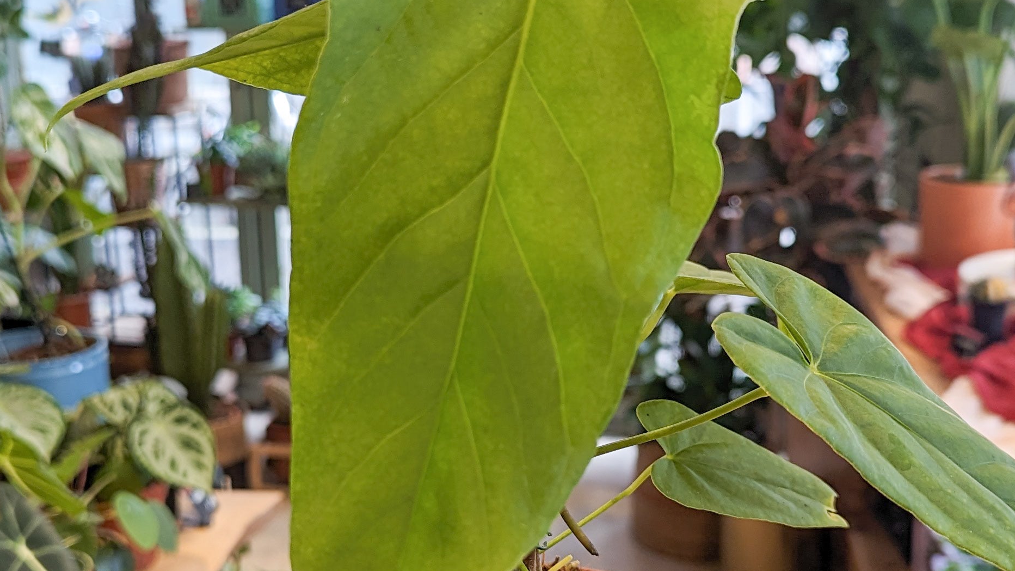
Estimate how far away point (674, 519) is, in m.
3.445
